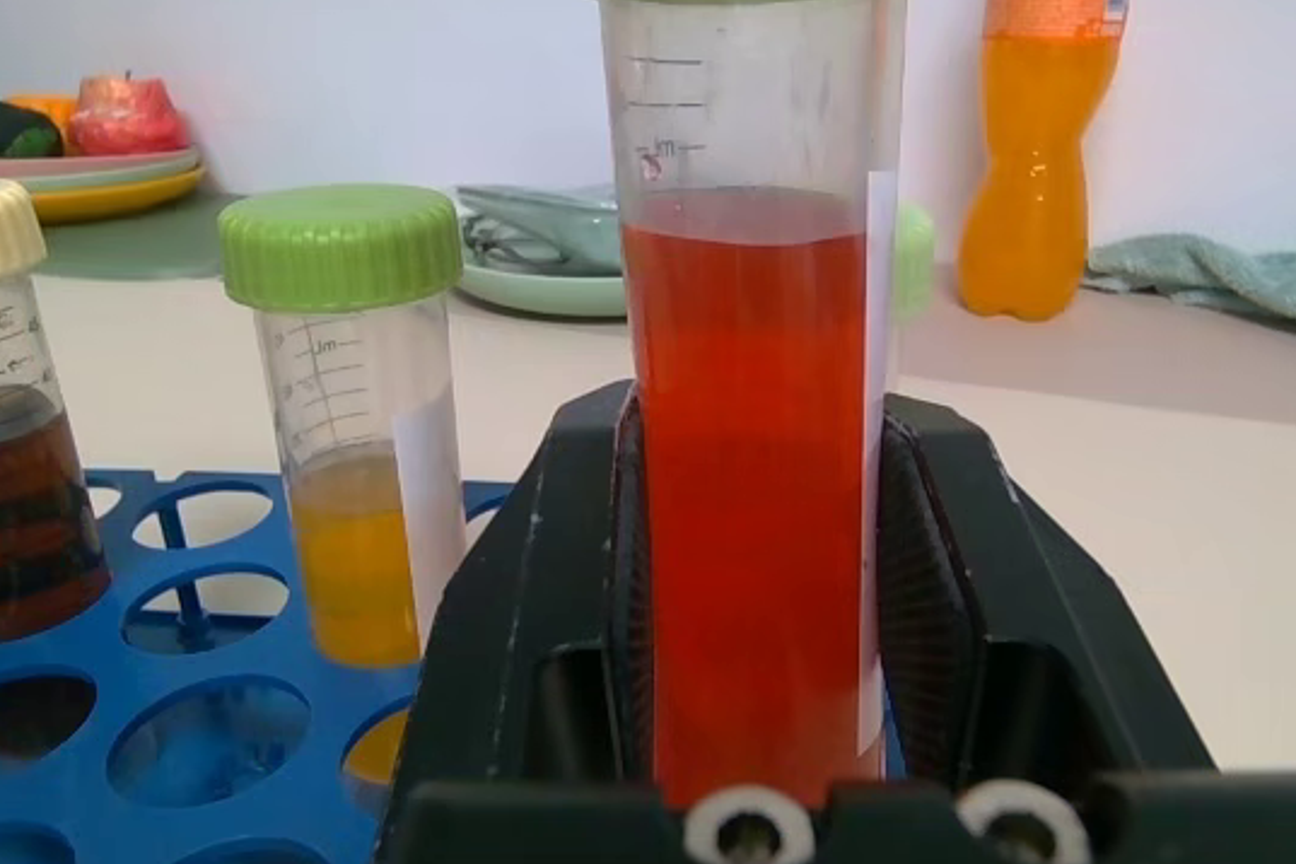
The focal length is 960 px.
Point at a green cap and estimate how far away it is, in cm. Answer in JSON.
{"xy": [365, 244], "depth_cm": 12.5}
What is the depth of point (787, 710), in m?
0.096
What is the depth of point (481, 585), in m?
0.071
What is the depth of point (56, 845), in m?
0.119
